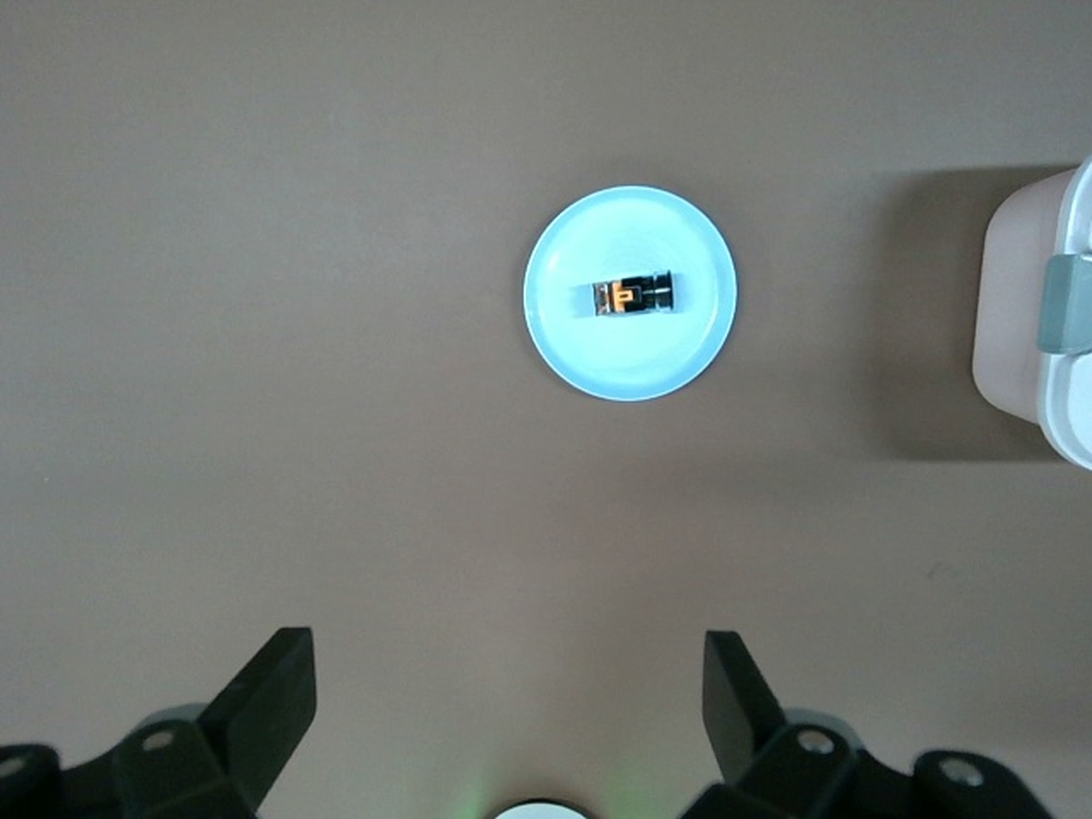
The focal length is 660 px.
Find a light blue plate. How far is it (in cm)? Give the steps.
Pixel: (623, 231)
Edges: (630, 186), (630, 400)
Apparent span = 400 − 186 = 214 px
Physical span ≈ 18.5 cm
Depth = focal length × physical span ÷ apparent span = 660 × 18.5 ÷ 214 = 57.1 cm
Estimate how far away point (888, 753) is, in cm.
67.0
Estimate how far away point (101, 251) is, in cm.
61.6
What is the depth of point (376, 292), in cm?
60.9
